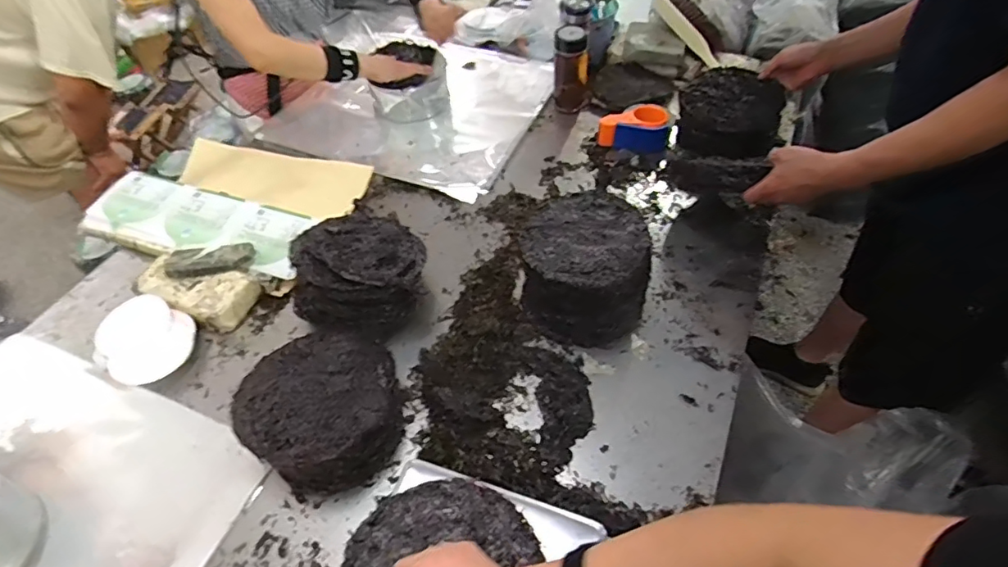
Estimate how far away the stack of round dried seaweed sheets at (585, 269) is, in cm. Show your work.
Endpoints: (587, 191), (587, 348)
True size ≈ 26.5 cm
Size in the image = 348 - 191 = 157 px
Focal length ≈ 540 px
Distance from the camera = focal length · true size / size in the image = 540 · 26.5 / 157 = 91.1 cm
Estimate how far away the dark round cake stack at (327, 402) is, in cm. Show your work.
Endpoints: (229, 412), (402, 412)
True size ≈ 25.4 cm
Size in the image = 402 - 229 = 173 px
Distance from the camera = focal length · true size / size in the image = 540 · 25.4 / 173 = 79.3 cm
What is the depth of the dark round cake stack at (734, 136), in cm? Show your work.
Endpoints: (728, 67), (727, 192)
True size ≈ 27.5 cm
Size in the image = √((728 - 727)² + (192 - 67)²) = 125 px
Distance from the camera = focal length · true size / size in the image = 540 · 27.5 / 125 = 118.8 cm
